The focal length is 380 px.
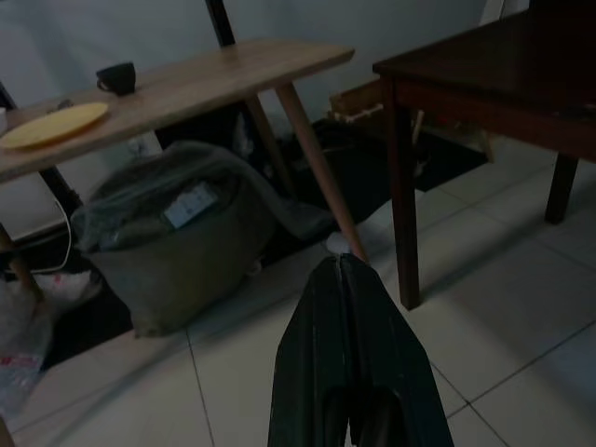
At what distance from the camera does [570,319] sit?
895mm

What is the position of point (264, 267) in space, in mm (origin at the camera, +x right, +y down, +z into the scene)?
(-112, 165, 1280)

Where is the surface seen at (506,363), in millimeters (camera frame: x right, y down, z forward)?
(475, 329, 854)

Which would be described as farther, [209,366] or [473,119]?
[209,366]

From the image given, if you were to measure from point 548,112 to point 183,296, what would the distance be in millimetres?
907

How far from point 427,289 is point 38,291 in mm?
1270

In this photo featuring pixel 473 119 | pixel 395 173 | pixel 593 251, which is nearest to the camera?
pixel 473 119

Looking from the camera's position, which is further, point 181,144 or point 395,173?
point 181,144

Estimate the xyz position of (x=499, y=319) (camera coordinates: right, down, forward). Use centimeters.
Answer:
(50.3, 25.1, 93.5)

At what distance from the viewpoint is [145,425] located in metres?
0.922

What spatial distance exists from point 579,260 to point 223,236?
959 millimetres

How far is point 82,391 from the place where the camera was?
1.038 m

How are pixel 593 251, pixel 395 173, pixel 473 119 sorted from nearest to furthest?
pixel 473 119 → pixel 395 173 → pixel 593 251

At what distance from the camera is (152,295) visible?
39.56 inches

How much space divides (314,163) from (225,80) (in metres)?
0.280

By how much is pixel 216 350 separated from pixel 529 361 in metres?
0.780

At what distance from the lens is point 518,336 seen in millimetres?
895

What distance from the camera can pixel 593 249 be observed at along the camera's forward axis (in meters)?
1.029

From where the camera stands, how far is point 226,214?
3.284 ft

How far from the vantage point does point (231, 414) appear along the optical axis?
90.2 centimetres

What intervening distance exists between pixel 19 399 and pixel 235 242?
2.429ft

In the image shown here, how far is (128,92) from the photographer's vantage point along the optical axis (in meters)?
0.944
